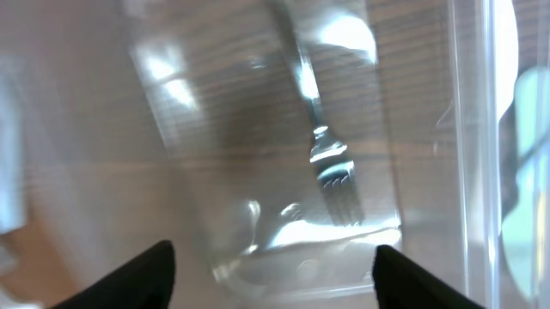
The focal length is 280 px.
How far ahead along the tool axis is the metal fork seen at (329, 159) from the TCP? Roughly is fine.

11 cm

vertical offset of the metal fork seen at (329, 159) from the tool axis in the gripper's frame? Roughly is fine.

2 cm down

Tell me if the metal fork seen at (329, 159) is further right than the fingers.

yes

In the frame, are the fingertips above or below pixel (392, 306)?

above

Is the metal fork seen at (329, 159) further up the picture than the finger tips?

yes

